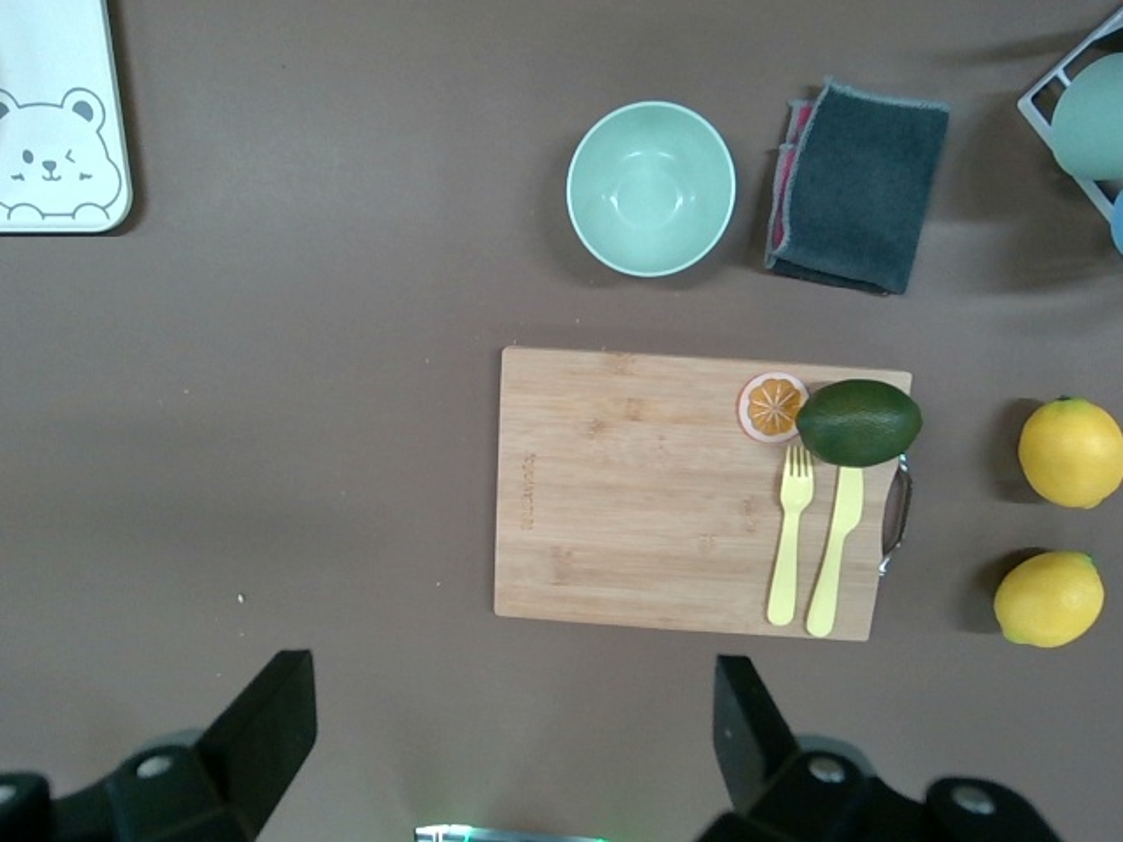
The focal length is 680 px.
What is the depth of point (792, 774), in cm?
10.4
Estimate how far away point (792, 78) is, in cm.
51.0
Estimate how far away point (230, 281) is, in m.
0.567
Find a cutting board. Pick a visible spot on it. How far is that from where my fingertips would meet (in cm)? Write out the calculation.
Where the fingertips would meet: at (521, 671), depth ≈ 16.4 cm
Cutting board: at (637, 507), depth ≈ 57.4 cm
Forward = object depth - fingertip depth = 57.4 - 16.4 = 41.0 cm
Right of the fingertips ≈ 7.1 cm
Down from the fingertips ≈ 1.1 cm
Total distance = √(forward² + right² + down²) = √(41.0² + 7.1² + 1.1²) = 41.6 cm
